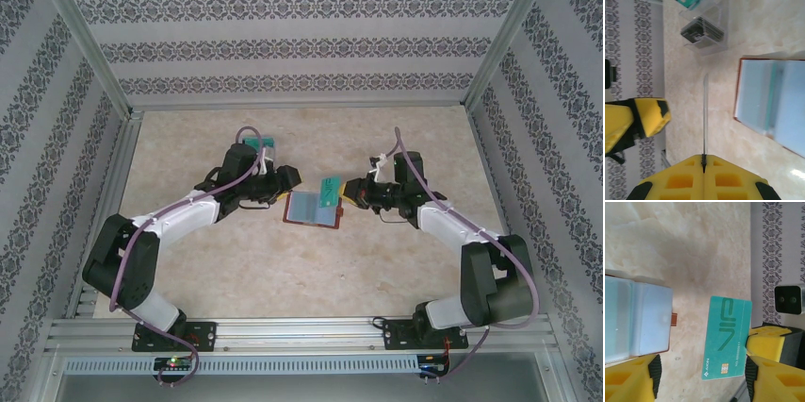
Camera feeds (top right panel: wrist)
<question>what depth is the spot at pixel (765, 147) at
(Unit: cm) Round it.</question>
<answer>It's roughly 23 cm from the lens.</answer>
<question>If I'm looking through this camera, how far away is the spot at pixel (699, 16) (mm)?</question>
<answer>274 mm or so.</answer>
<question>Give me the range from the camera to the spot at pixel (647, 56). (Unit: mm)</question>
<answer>The camera is 754 mm from the spot at pixel (647, 56).</answer>
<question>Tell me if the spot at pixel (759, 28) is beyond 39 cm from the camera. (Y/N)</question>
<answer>N</answer>
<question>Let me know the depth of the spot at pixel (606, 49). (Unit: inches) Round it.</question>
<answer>Estimated at 27 in.</answer>
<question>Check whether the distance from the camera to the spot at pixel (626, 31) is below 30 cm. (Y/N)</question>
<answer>N</answer>
